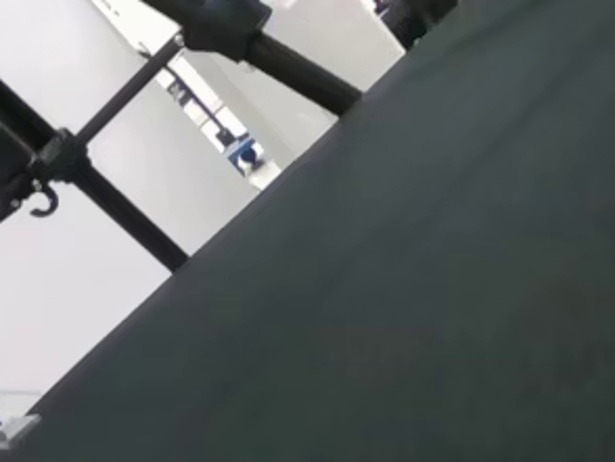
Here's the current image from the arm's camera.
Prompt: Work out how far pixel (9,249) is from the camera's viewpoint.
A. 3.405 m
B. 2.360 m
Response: B

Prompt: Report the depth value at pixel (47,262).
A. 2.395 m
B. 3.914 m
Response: A

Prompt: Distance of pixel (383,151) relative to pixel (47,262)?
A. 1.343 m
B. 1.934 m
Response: B

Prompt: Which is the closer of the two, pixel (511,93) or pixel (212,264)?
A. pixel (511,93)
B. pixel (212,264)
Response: A

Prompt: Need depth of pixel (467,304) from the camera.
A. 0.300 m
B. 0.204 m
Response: A

